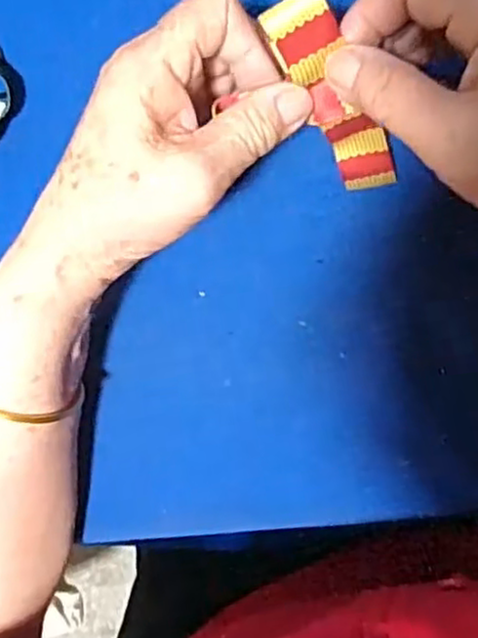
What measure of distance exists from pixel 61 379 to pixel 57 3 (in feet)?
0.661

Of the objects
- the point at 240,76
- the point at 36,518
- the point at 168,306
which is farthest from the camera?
the point at 168,306

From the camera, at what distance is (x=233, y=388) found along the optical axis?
35.5cm

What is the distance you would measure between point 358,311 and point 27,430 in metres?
0.168

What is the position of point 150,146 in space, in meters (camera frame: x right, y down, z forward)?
(-0.034, -0.067, 0.259)

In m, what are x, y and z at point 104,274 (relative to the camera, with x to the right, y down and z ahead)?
(-0.055, -0.019, 0.281)

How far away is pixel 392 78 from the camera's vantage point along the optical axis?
10.02 inches

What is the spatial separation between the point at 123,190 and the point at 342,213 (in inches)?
5.13

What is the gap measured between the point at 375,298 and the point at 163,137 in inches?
5.55

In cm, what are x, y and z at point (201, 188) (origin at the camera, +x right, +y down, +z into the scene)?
(-1.4, -5.1, 26.2)

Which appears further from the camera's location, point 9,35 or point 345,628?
point 9,35

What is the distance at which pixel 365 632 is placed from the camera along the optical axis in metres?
0.283

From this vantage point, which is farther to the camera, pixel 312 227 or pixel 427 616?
pixel 312 227

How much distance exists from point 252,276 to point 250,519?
124 millimetres

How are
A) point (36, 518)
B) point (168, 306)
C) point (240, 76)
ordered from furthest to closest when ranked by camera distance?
point (168, 306), point (36, 518), point (240, 76)

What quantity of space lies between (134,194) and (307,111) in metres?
0.086

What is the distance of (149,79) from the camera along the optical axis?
25.5cm

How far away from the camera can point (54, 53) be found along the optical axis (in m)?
0.355

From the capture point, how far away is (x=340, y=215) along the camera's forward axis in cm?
34.6

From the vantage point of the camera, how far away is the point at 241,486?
35.8 cm

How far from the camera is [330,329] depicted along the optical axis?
0.351m

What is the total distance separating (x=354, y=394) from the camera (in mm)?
350
